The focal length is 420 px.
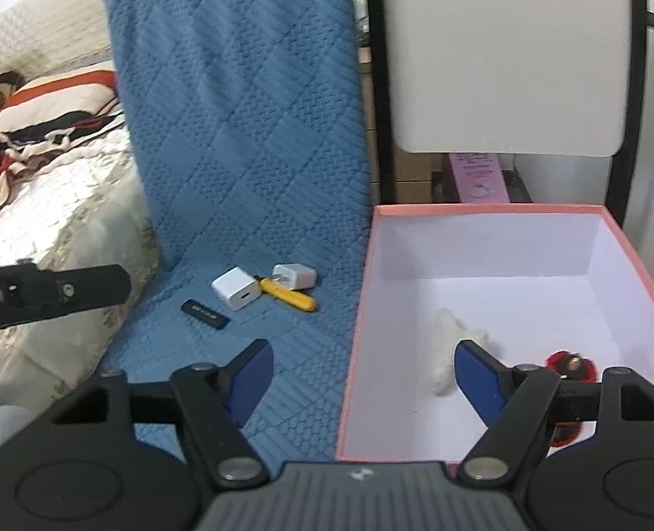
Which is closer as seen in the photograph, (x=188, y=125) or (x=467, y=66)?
(x=467, y=66)

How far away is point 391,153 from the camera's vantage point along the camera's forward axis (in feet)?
1.560

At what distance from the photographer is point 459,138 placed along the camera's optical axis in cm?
44.6

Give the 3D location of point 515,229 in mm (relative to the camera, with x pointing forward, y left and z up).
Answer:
(468, -227, 44)

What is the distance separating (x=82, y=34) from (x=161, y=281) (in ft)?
3.454

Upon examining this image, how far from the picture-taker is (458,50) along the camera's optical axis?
394mm

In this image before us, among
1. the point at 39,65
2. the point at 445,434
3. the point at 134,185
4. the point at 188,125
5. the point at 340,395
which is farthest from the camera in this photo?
the point at 39,65

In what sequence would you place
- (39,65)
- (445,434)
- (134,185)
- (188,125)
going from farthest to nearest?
(39,65) > (134,185) > (188,125) > (445,434)

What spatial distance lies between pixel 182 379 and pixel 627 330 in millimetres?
450

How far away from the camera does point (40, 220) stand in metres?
0.549

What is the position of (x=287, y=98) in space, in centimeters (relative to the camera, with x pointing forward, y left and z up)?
(46.9, 4.9, 19.9)

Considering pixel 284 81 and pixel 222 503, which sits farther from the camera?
pixel 284 81

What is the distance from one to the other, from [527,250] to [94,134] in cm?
86.6

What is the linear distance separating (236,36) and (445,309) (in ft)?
1.351

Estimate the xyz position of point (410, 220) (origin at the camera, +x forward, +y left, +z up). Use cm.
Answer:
(48.6, -9.9, 5.4)

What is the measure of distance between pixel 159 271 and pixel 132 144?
0.215 meters

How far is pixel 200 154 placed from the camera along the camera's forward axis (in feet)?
1.787

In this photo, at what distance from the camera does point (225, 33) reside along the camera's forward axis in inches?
17.49

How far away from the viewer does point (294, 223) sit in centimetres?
56.1

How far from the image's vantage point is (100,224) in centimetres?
56.1

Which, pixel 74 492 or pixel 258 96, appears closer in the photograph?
pixel 74 492

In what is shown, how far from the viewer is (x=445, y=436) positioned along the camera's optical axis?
0.366 meters

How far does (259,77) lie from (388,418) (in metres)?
0.413
